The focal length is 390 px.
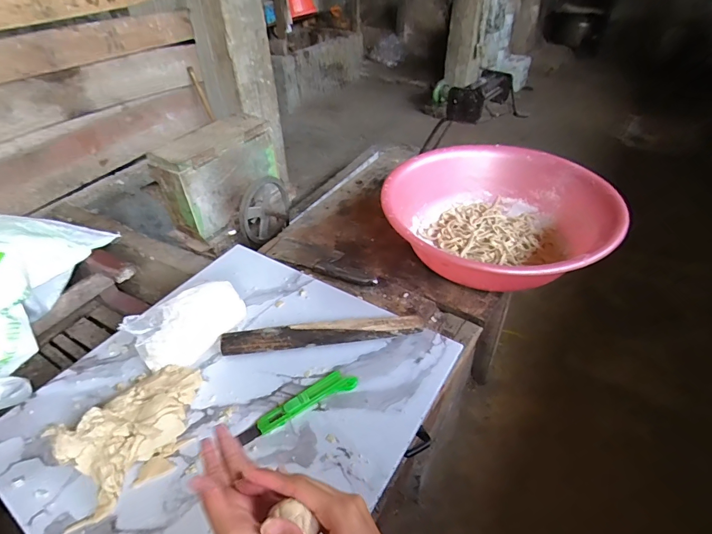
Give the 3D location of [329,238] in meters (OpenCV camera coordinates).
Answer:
(-0.057, -0.061, 0.830)

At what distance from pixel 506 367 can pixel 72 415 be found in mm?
1369

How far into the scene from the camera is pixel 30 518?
0.448 metres

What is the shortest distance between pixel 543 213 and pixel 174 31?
1715mm

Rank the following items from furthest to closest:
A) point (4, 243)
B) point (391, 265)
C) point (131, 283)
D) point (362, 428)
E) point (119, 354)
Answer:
point (131, 283) → point (4, 243) → point (391, 265) → point (119, 354) → point (362, 428)

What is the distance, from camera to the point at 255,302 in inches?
26.84

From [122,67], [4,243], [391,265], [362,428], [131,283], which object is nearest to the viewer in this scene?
[362,428]

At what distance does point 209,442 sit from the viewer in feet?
1.161

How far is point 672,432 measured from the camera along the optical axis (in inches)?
51.29

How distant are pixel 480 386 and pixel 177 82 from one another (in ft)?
5.988

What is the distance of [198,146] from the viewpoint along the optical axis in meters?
1.019

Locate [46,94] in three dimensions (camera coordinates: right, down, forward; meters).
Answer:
(-1.065, -0.593, 1.349)

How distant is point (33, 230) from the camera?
3.296 feet

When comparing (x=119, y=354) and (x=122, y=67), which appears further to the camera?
(x=122, y=67)

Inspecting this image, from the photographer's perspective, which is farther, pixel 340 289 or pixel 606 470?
pixel 606 470

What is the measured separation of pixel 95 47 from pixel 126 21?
0.172m

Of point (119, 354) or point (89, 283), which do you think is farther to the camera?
point (89, 283)

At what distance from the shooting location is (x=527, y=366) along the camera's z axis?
1.492m

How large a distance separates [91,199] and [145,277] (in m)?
0.506

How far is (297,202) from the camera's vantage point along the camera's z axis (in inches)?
87.37

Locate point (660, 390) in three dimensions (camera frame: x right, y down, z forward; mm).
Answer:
(1061, 432, 1367)

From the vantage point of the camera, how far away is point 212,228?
1121 mm

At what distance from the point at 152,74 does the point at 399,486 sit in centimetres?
184.8
